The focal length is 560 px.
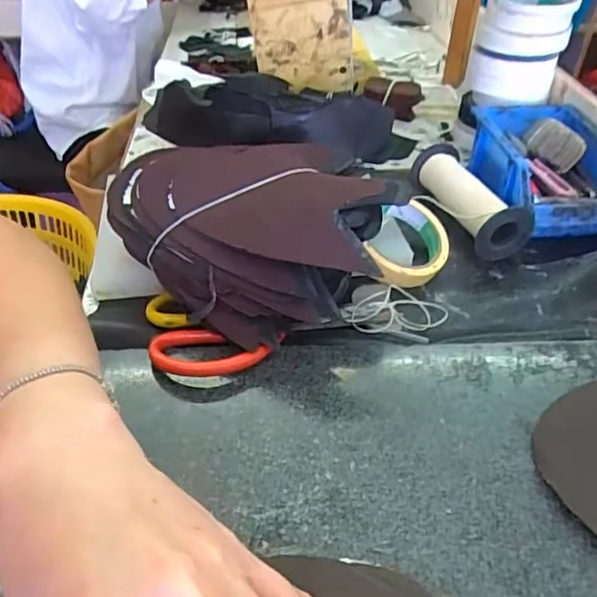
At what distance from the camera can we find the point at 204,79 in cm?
85.9

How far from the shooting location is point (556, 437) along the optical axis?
0.365 meters

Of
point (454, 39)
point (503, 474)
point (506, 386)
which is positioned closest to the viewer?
point (503, 474)

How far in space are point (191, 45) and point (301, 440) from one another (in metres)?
0.956

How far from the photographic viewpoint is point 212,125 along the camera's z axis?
699 mm

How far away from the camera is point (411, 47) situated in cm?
123.4

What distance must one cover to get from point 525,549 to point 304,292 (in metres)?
0.206

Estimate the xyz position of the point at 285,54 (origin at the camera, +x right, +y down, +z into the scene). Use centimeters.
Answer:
(-1.8, -34.1, 77.3)

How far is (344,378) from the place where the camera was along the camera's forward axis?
0.411 metres

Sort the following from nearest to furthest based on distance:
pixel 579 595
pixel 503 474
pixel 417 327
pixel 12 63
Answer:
pixel 579 595, pixel 503 474, pixel 417 327, pixel 12 63

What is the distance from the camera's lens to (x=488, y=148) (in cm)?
67.0

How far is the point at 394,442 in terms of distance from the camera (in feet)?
1.206

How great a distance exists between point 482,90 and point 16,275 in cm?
68.0

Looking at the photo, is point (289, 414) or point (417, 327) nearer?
point (289, 414)

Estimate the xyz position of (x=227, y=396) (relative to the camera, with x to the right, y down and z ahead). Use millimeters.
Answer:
(-50, 69, 392)

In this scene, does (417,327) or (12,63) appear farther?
(12,63)

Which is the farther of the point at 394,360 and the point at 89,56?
the point at 89,56

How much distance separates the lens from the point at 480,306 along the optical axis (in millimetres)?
503

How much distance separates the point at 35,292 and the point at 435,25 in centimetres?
122.7

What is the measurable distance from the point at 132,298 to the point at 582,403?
14.52 inches

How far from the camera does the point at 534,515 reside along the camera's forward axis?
0.331 m

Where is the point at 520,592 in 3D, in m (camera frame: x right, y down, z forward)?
(0.117, 0.155, 0.299)

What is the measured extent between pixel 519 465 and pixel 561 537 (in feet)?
0.156
